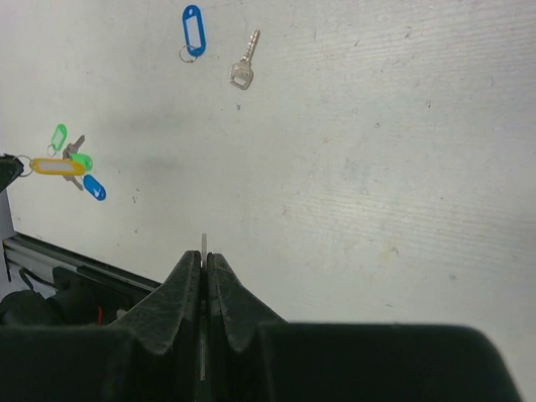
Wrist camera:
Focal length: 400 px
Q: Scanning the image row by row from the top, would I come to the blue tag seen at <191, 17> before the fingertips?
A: Yes
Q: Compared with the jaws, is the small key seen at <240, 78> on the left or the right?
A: Right
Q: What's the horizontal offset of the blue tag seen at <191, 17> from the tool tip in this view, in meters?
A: Left: 0.016 meters
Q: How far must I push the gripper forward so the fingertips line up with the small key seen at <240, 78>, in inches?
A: About 9.9 inches
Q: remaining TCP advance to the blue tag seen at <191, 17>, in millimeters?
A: About 315 millimeters
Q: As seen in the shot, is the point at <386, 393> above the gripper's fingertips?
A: No
